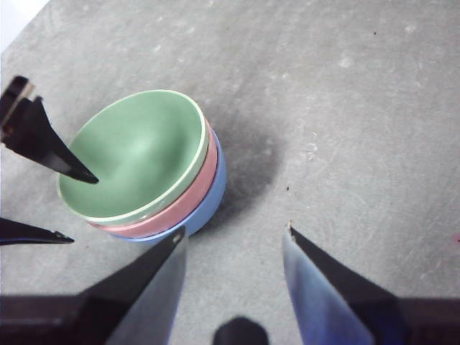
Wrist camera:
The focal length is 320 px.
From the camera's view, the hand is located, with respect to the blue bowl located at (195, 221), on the right.
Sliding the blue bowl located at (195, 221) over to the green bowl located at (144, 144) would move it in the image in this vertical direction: up.
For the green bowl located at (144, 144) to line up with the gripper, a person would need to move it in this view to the right.
